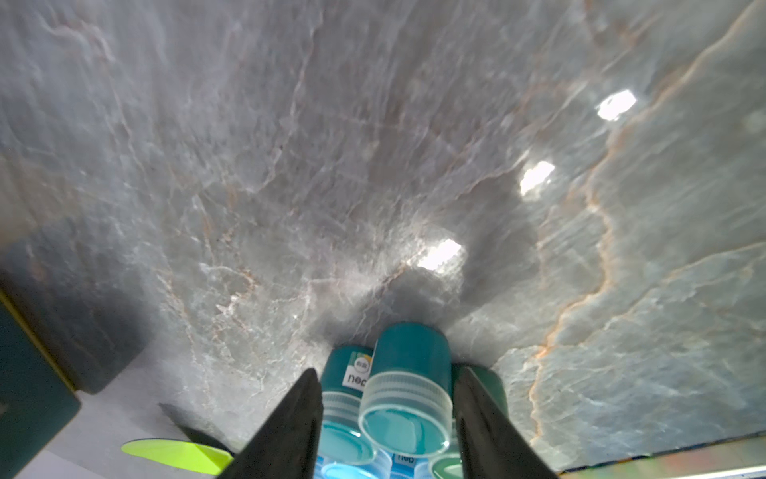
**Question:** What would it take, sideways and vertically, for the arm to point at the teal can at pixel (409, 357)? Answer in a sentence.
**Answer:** The horizontal and vertical correction to target the teal can at pixel (409, 357) is 9 mm to the right and 5 mm up.

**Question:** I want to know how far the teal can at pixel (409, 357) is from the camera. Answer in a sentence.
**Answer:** The scene depth at the teal can at pixel (409, 357) is 100 mm.

